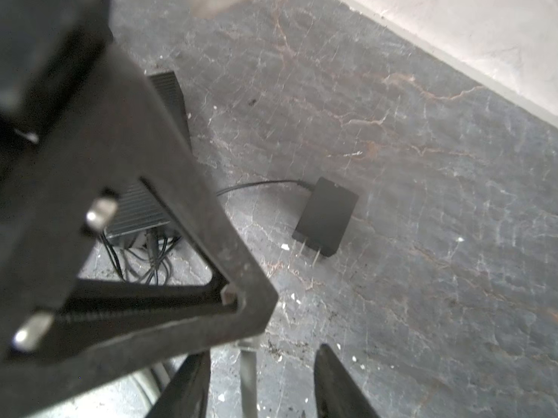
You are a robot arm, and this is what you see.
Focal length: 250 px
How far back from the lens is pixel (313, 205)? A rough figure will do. About 20 cm.
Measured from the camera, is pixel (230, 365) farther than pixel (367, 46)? No.
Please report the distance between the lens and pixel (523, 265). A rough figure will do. About 23 cm.
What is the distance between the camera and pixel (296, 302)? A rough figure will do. About 20 cm.
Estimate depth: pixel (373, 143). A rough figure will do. About 25 cm.
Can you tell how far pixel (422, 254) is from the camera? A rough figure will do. About 22 cm.
